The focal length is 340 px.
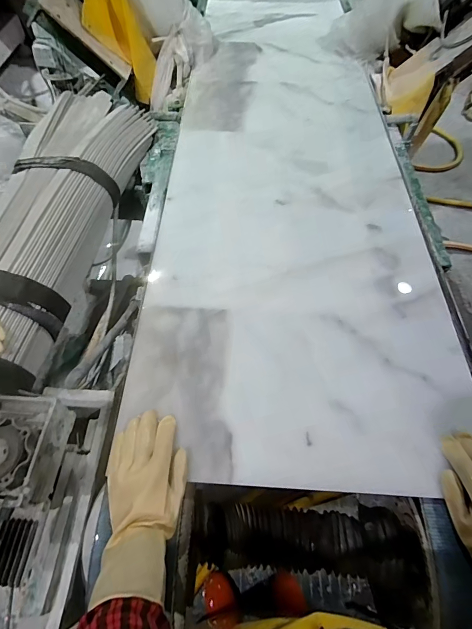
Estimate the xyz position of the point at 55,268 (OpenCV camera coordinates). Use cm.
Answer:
(-44.5, -11.4, 81.3)

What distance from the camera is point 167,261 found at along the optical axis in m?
0.729

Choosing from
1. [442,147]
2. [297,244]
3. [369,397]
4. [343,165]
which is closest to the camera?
[369,397]

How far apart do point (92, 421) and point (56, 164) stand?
708 mm

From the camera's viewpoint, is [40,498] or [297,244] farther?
[297,244]

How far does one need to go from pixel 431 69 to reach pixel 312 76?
14.30 inches

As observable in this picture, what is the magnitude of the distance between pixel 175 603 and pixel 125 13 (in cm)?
148.0

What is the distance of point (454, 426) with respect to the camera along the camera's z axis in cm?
58.1

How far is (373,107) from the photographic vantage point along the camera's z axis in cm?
104.4

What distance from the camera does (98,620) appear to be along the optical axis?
314 millimetres

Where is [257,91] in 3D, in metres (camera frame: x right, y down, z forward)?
(0.068, -0.741, 1.095)

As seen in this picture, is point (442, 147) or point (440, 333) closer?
point (440, 333)

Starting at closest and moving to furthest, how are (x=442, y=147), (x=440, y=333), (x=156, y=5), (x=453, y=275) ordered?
(x=440, y=333)
(x=156, y=5)
(x=453, y=275)
(x=442, y=147)

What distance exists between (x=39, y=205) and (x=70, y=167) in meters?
0.157

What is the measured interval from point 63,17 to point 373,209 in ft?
3.467

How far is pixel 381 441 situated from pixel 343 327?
0.203 m

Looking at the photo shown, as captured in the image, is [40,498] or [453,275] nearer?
[40,498]

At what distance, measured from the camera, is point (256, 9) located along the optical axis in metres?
1.390

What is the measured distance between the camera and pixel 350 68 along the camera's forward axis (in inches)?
46.27

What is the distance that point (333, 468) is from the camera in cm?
54.5

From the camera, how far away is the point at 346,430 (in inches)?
22.55

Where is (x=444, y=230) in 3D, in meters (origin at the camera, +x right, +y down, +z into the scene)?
(1.110, -0.455, 1.858)

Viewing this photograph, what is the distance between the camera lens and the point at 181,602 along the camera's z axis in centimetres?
48.1
